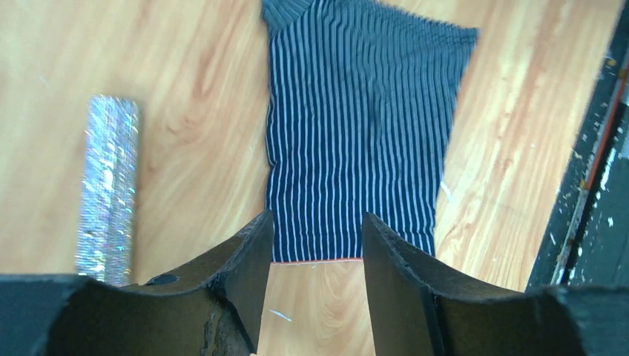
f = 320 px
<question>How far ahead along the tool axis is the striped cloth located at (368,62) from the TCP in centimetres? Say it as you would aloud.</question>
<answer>twenty centimetres</answer>
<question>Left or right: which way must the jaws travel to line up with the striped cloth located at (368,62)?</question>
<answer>right</answer>
